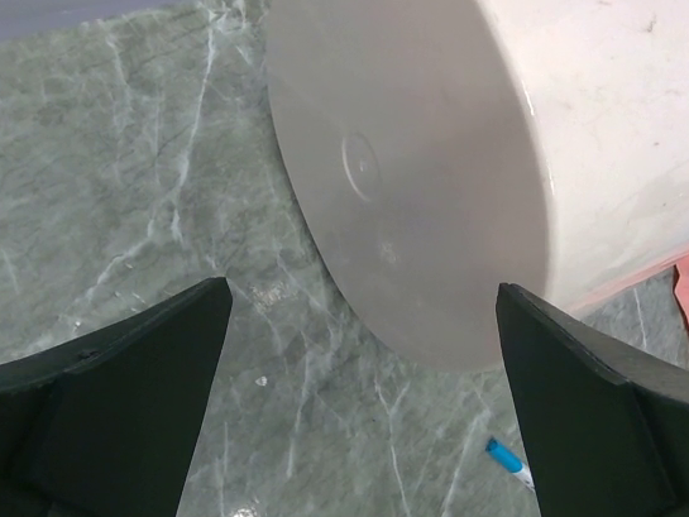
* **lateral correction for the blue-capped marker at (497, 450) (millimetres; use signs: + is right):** +98
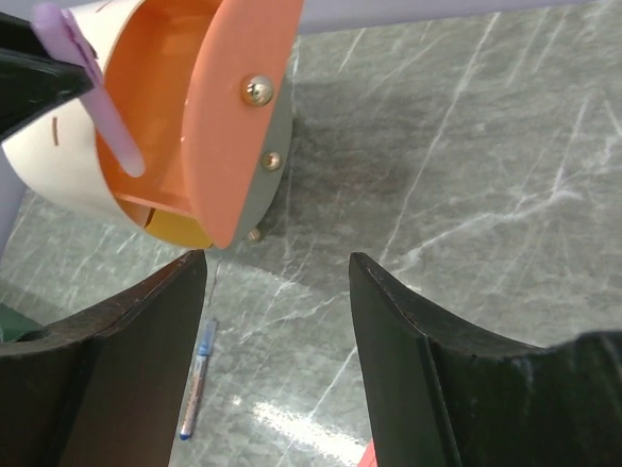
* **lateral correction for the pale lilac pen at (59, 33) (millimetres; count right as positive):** -110
